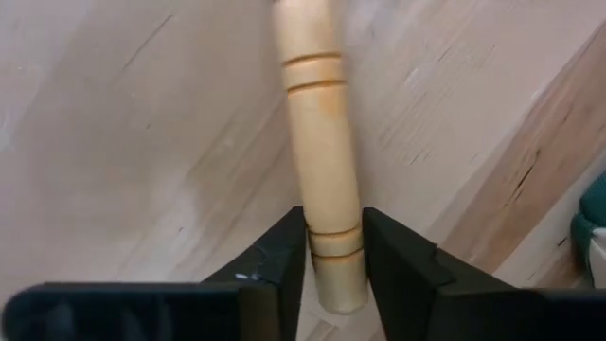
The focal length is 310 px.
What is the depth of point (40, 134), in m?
0.089
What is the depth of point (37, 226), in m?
0.096
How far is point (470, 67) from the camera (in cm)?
10.9
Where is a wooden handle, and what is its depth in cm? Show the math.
Position in the image: (314, 80)
Edge pixels: (295, 159), (352, 151)
Size in the image = sqrt((352 - 295)^2 + (159 - 151)^2) = 58 px
Physical size: about 1.6 cm
Distance = focal length * physical size / size in the image = 310 * 1.6 / 58 = 8.6 cm
